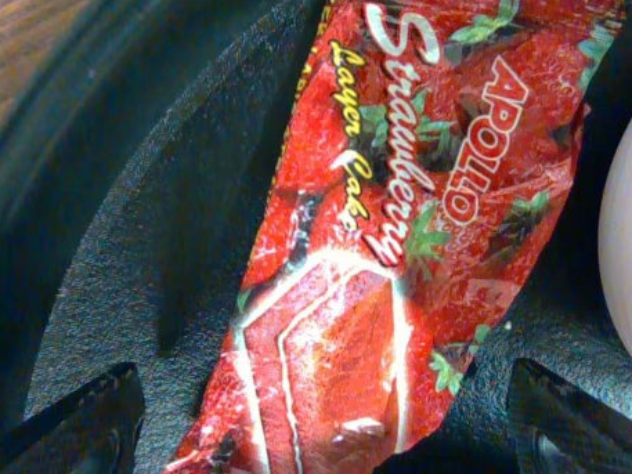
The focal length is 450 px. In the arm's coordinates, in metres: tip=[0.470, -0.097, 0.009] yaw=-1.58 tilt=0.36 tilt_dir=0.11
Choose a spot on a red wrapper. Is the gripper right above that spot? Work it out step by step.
Red wrapper: pixel (425, 177)
Where the gripper would land: (325, 381)
Error right in the image ~ 0.021 m
Error up in the image ~ 0.043 m
Image right, in the arm's axes = (cos(yaw), sin(yaw)) = (cos(-1.58), sin(-1.58)) = (-0.009, -1.000)
Image up, in the arm's axes = (-sin(yaw), cos(yaw)) = (1.000, -0.009)
Move = error right * image right + error up * image up = 0.021 * (-0.009, -1.000) + 0.043 * (1.000, -0.009) = (0.043, -0.021) m
Goal = tip + move = (0.470, -0.097) + (0.043, -0.021) = (0.513, -0.118) m
Length of the move = sqrt(0.043**2 + (-0.021)**2) = 0.048 m
Lined up (within 0.02 m)? 0.048 >= 0.02, so no
